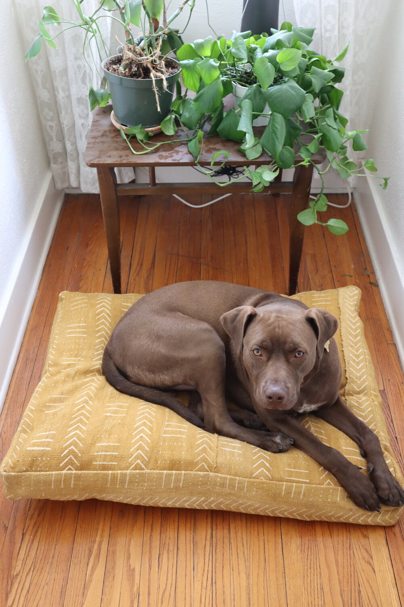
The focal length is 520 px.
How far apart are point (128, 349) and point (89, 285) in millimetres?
807

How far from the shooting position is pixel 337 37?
2.35m

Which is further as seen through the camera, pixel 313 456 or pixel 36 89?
pixel 36 89

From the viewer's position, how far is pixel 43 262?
9.01 ft

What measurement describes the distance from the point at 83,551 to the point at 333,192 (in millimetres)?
2360

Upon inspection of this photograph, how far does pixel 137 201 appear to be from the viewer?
313cm

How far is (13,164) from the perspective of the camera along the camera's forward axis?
2426 mm

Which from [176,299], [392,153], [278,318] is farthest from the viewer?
[392,153]

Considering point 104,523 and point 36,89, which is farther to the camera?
point 36,89

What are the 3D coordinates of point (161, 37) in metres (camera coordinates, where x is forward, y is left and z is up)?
(1.98, 0.15, 1.01)

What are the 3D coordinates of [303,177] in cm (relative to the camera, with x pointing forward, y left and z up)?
(212, -41, 51)

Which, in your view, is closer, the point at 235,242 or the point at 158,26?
the point at 158,26

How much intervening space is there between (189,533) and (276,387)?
0.59m

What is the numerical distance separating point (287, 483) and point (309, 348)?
1.46 ft

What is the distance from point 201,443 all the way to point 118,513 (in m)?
0.38

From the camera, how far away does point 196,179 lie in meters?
3.07

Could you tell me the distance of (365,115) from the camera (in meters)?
2.83

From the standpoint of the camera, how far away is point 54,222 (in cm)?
297

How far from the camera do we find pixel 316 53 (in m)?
2.15

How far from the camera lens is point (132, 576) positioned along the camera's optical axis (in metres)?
1.64

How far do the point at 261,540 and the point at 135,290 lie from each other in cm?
134

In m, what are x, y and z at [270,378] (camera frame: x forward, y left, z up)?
(1.62, -0.21, -0.23)

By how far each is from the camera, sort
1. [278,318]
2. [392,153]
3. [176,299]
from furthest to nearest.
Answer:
[392,153]
[176,299]
[278,318]
